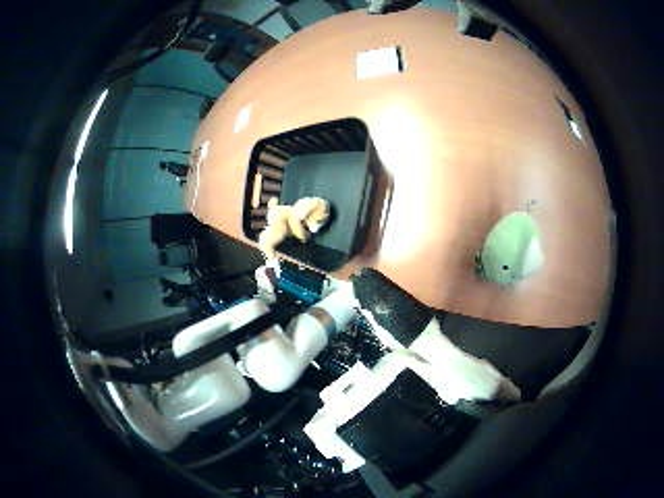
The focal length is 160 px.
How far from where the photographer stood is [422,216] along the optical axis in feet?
1.018

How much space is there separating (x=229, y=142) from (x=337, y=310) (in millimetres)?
1154

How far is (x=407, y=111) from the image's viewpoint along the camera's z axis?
0.939ft

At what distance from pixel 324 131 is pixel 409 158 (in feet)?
0.665

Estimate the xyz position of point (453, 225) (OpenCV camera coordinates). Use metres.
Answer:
(0.264, -0.040, 0.274)

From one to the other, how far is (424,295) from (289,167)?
1.844 ft

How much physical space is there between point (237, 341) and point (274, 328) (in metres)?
0.079

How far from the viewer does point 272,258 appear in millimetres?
359

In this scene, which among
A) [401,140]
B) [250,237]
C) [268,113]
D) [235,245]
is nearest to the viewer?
[401,140]

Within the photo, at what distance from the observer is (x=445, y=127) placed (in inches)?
9.75

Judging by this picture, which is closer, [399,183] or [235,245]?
[399,183]

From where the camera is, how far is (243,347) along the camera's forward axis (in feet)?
0.751

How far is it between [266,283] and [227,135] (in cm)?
123.0

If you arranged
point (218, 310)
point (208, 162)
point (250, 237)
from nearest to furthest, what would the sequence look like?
point (250, 237)
point (218, 310)
point (208, 162)

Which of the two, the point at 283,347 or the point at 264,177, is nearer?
the point at 283,347

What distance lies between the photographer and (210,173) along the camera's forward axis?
3.241ft

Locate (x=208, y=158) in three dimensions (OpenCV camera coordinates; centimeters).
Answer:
(-106.1, -75.4, 104.3)

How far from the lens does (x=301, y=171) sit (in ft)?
1.560

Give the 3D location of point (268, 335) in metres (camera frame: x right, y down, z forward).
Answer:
(-0.111, 0.169, 0.253)

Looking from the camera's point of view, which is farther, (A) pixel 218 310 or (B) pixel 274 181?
(A) pixel 218 310

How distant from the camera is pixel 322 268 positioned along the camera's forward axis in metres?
0.300

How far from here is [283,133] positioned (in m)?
0.326

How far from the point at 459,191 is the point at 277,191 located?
530mm
